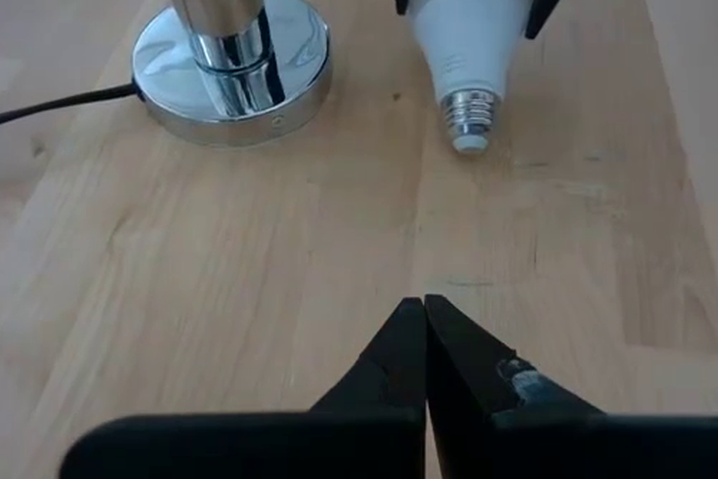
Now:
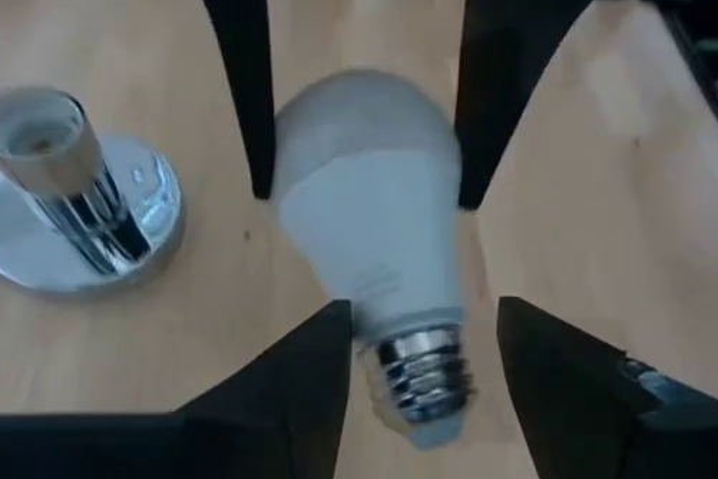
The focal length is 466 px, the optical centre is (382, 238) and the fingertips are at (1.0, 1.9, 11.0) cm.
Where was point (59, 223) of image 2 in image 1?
[210, 59]
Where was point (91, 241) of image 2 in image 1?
[236, 80]
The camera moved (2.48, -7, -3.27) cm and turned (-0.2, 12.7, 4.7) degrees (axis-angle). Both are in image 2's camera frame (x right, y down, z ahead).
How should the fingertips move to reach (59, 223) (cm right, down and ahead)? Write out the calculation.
Match in image 1: (210, 59)
Lens distortion: small
Corrected for the turn = (210, 59) rotated by (0.2, -12.7, -4.7) degrees = (63, 56)
Shift in y = 56 − 223 = -167 px
Pixels from centre = 56 − 238 = -182 px
Depth = (focal length × move down − pixels from centre × move ahead) ÷ shift = (466 × (-7) − (-182) × (-3.27)) ÷ (-167) = (-3262 − 595.14) ÷ (-167) = -3857.14 ÷ (-167) = 23.1 cm
Right of the camera ≈ -16.2 cm
Down from the camera ≈ -0.8 cm
From the fingertips = (right, down, depth) − fingertips = (-16.2, -0.8, 23.1) − (1.0, 1.9, 11.0) = (-17.2, -2.7, 12.1) cm
If I closed now, would that point be between the fingertips? no
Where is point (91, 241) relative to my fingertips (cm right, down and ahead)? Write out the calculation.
Match in image 1: (236, 80)
Lens distortion: small
Corrected for the turn = (236, 80) rotated by (0.2, -12.7, -4.7) degrees = (97, 80)
Shift in y = 80 − 241 = -161 px
Pixels from centre = 80 − 238 = -158 px
Depth = (focal length × move down − pixels from centre × move ahead) ÷ shift = (466 × (-7) − (-158) × (-3.27)) ÷ (-161) = (-3262 − 516.66) ÷ (-161) = -3778.66 ÷ (-161) = 23.5 cm
Right of the camera ≈ -14.9 cm
Down from the camera ≈ 0.1 cm
From the fingertips = (right, down, depth) − fingertips = (-14.9, 0.1, 23.5) − (1.0, 1.9, 11.0) = (-15.9, -1.8, 12.5) cm
If I closed now, would that point be between the fingertips? no
